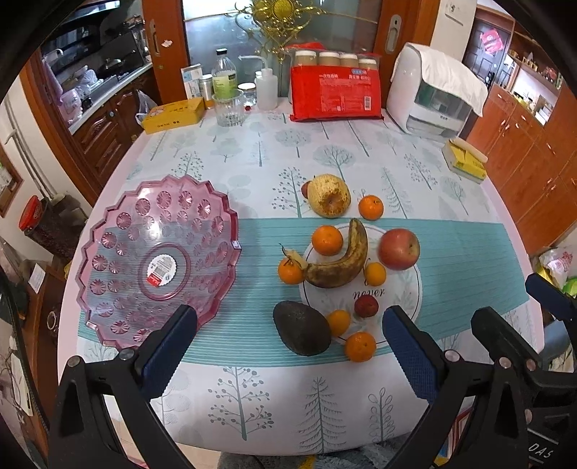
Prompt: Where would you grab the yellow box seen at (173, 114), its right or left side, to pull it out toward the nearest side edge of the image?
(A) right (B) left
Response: B

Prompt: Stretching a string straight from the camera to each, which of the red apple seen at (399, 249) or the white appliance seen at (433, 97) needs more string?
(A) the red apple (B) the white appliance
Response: B

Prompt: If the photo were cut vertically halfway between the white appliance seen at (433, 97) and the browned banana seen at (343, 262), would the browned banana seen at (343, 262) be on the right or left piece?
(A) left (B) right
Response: A

